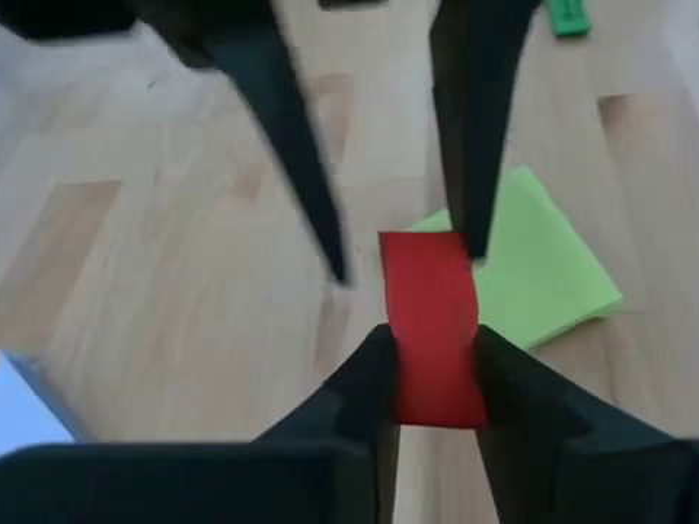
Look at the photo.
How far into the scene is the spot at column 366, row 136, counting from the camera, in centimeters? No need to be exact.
The depth is 27 cm.
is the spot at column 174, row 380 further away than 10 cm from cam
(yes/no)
Yes.
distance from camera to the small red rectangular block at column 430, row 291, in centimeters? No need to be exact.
Maybe 10 cm.
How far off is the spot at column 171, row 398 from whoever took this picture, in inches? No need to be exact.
Somewhere near 8 in.
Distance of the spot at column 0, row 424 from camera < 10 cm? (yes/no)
No.
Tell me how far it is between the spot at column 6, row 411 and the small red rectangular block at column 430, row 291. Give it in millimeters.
About 214 mm, straight-line.
